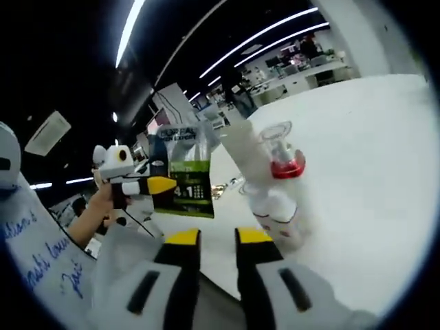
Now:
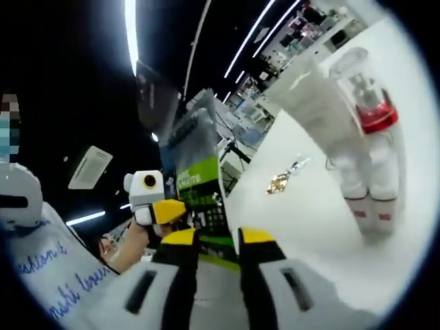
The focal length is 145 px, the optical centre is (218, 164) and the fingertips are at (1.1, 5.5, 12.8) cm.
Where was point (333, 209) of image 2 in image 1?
[252, 220]
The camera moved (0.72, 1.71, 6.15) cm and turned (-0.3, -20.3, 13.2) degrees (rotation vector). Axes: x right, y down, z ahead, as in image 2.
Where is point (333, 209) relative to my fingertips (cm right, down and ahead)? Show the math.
Match in image 1: (252, 220)
Lens distortion: too large to triangulate
Estimated depth: about 15.6 cm
Right of the camera: about 17.0 cm
Down from the camera: about 6.7 cm
From the fingertips = (right, down, depth) - fingertips = (17.0, 6.7, 15.6) - (1.1, 5.5, 12.8) = (15.9, 1.2, 2.8) cm
Would the fingertips close on that exact spot? no
